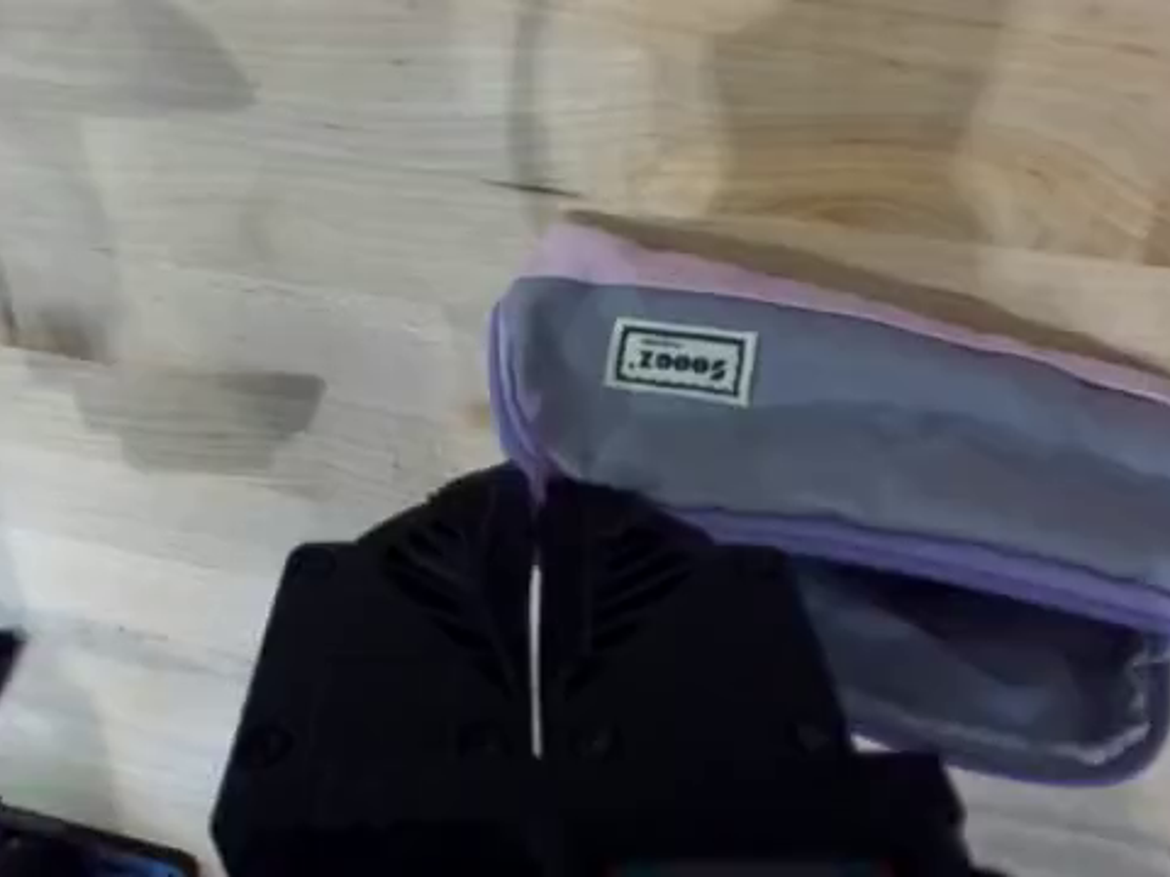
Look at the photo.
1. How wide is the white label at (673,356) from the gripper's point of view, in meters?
0.019 m
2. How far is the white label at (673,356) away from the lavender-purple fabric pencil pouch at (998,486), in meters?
0.087 m
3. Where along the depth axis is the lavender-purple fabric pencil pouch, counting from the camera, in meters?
0.221 m
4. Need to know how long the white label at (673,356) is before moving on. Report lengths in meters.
0.038 m
